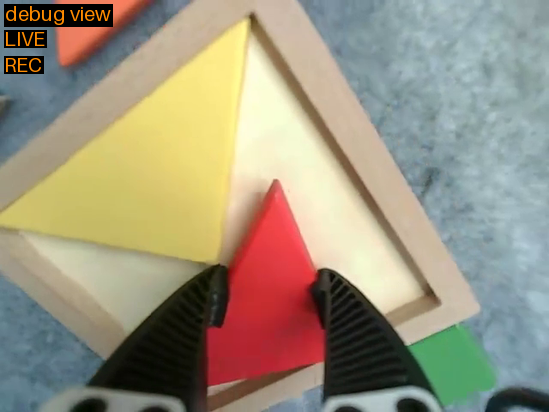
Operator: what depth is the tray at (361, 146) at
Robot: about 102 mm
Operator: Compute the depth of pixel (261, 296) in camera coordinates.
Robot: about 114 mm
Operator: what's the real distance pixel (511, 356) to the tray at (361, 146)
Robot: about 105 mm
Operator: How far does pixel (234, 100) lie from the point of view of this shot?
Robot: about 96 mm
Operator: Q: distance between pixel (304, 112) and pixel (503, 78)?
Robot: about 54 mm
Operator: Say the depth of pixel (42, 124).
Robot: about 110 mm
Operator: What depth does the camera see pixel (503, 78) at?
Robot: about 103 mm
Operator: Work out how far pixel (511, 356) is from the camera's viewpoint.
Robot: about 144 mm
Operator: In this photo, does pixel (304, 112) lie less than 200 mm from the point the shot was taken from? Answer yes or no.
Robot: yes
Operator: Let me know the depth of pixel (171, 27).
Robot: about 89 mm
